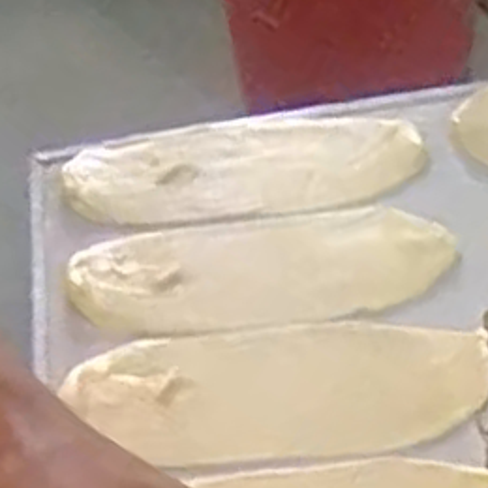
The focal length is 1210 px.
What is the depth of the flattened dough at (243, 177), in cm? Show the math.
Opposite edges: (62, 184), (427, 152)
True span ≈ 23.0 cm
Span in pixels = sqrt((427 - 62)^2 + (184 - 152)^2) = 366 px
Distance from the camera = focal length * true span / span in pixels = 1210 * 23.0 / 366 = 76.0 cm
